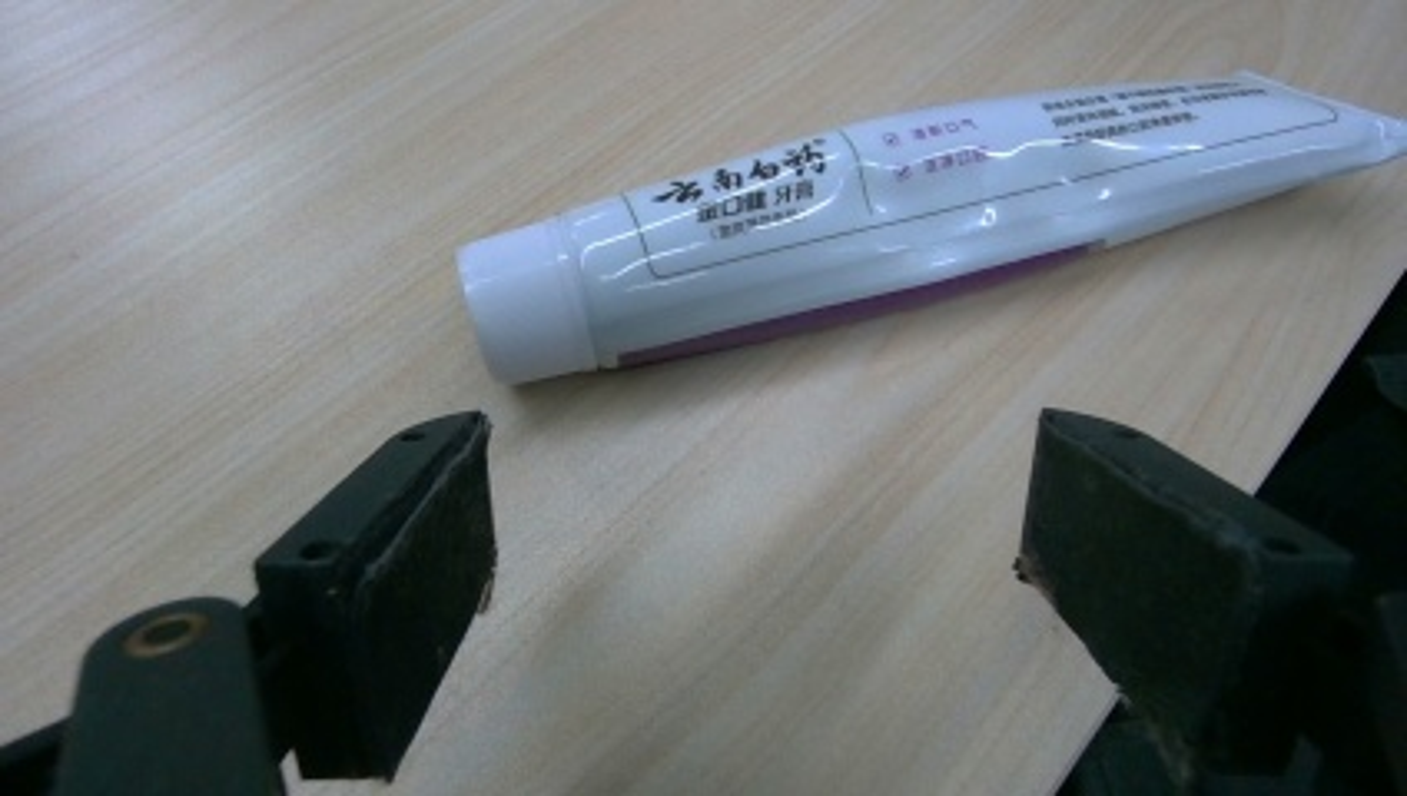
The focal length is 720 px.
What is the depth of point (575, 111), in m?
0.178
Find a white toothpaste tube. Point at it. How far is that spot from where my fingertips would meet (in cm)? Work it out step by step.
Where the fingertips would meet: pixel (765, 446), depth ≈ 11.4 cm
White toothpaste tube: pixel (808, 237), depth ≈ 13.1 cm
Forward = object depth - fingertip depth = 13.1 - 11.4 = 1.7 cm
Right of the fingertips ≈ 0.9 cm
Down from the fingertips ≈ -3.7 cm
Distance = √(forward² + right² + down²) = √(1.7² + 0.9² + (-3.7)²) = 4.2 cm
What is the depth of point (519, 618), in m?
0.122
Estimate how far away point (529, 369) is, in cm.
12.9
